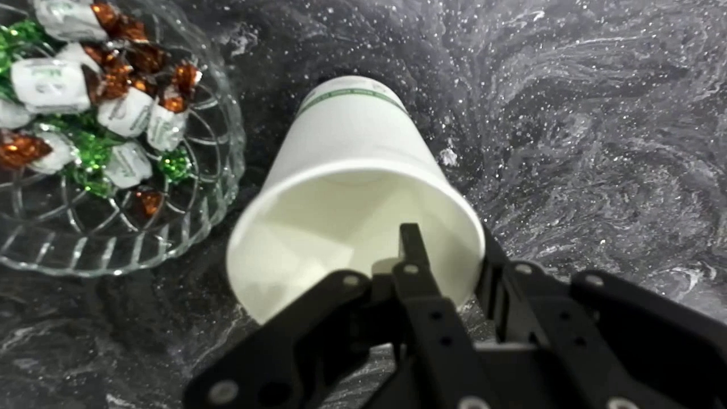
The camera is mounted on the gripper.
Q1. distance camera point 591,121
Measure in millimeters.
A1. 282

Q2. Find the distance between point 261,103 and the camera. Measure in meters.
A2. 0.219

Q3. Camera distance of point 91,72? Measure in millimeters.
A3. 169

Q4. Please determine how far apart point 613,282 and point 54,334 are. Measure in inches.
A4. 11.9

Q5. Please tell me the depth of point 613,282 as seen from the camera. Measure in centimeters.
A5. 11.8

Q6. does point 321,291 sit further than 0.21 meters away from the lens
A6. Nope.

